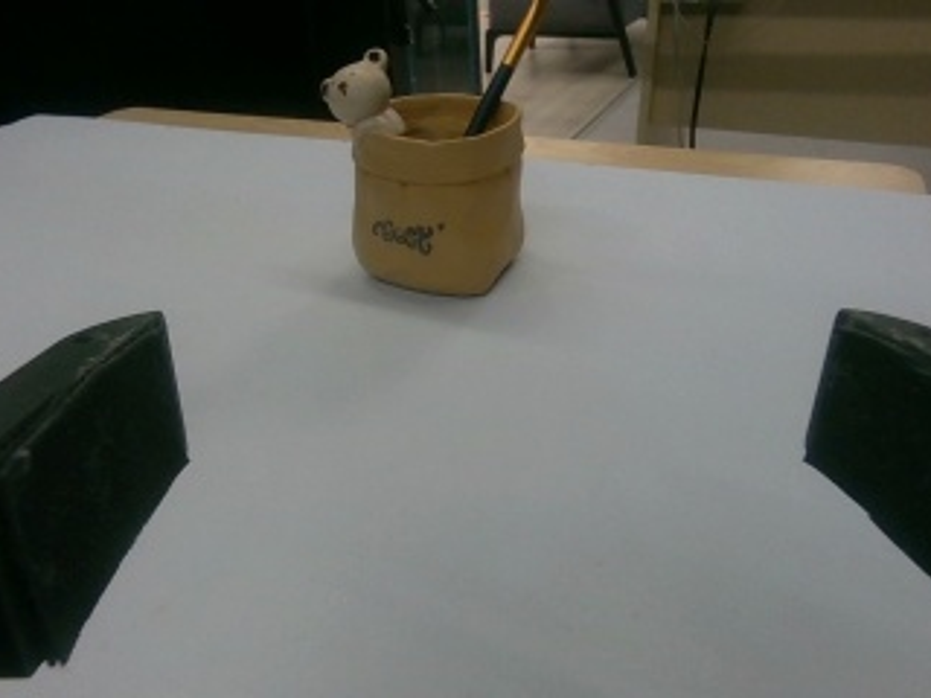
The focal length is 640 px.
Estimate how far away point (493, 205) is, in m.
0.281
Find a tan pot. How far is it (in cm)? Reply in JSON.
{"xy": [434, 207], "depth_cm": 27.5}
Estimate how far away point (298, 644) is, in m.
0.168
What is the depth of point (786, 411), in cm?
21.8
